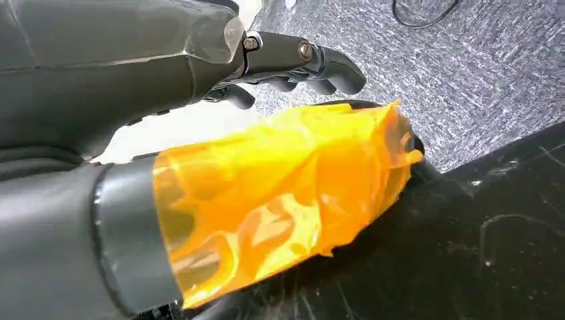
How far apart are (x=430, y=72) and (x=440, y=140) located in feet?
0.428

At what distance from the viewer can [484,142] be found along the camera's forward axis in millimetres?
466

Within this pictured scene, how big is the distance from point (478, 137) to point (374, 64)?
0.261 m

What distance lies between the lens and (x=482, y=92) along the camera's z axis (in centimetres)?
47.1

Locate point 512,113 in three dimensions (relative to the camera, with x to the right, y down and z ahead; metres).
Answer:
(0.355, -0.074, 0.440)

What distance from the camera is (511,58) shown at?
0.446 metres

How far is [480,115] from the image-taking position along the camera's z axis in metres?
0.472

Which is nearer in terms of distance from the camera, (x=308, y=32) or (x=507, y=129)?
(x=507, y=129)

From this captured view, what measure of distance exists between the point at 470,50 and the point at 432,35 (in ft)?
0.261

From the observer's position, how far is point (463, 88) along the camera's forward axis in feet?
1.618

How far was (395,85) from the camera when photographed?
1.925 feet

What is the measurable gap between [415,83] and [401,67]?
49 mm

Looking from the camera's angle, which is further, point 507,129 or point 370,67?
point 370,67

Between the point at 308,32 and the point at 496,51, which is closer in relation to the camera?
the point at 496,51

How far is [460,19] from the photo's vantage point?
50.3cm

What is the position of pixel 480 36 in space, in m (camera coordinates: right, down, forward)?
(0.333, -0.210, 0.478)

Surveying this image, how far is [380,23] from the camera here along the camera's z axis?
62.2 centimetres

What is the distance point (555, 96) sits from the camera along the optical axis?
40.7cm

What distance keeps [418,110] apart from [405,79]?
0.073 meters

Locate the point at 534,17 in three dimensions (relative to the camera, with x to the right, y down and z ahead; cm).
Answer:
(37.8, -21.7, 43.0)

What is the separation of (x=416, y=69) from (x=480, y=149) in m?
0.193
